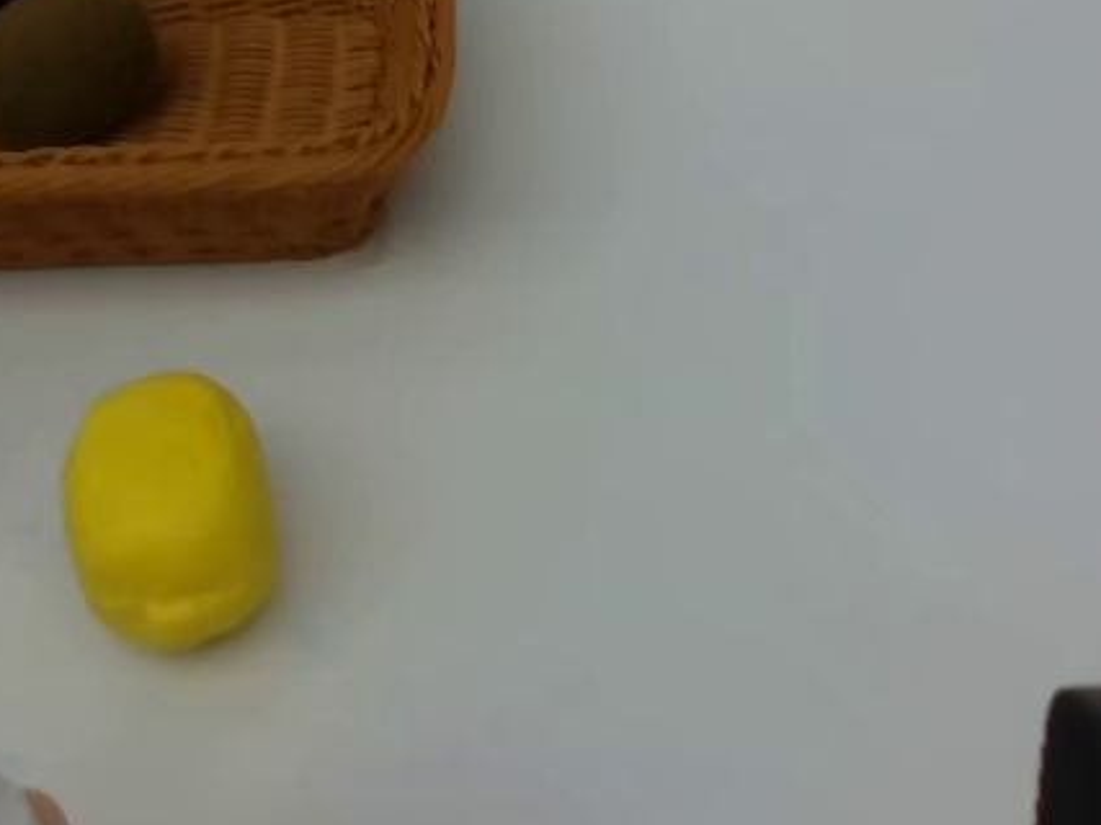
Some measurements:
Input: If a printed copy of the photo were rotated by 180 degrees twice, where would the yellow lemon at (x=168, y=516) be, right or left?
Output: left
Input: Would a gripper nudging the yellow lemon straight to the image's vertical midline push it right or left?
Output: right
